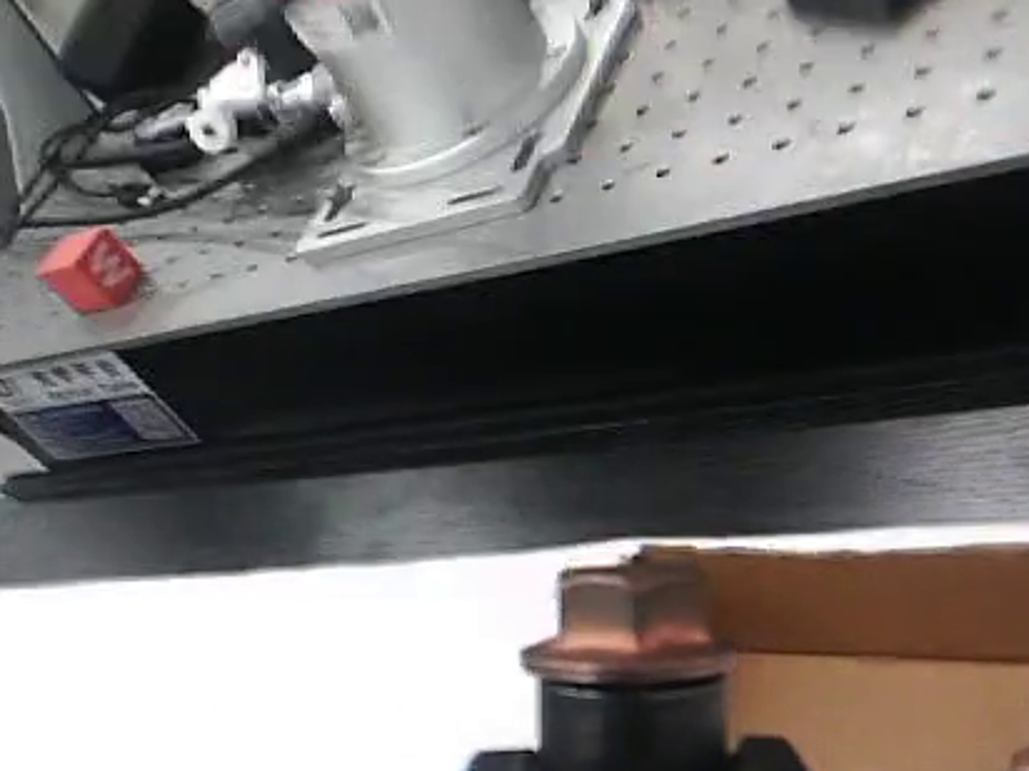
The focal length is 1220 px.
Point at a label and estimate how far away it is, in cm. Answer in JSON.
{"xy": [86, 407], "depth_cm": 51.5}
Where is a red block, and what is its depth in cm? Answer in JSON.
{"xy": [93, 270], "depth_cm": 52.2}
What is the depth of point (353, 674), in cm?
36.1
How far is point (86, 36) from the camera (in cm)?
59.2
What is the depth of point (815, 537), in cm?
33.7
